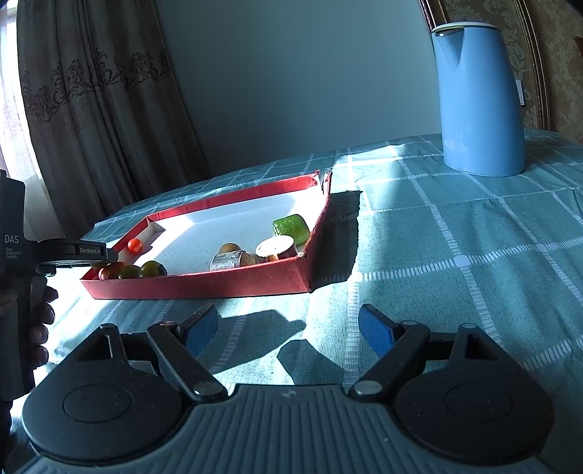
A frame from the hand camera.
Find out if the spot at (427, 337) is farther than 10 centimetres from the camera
nope
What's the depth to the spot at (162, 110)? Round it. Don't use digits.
one hundred nineteen centimetres
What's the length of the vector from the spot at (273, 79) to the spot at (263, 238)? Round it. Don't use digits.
one hundred two centimetres
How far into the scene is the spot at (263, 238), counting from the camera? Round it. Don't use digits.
thirty-two centimetres
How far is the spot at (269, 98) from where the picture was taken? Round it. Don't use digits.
one hundred eleven centimetres
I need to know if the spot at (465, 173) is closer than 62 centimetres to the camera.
yep
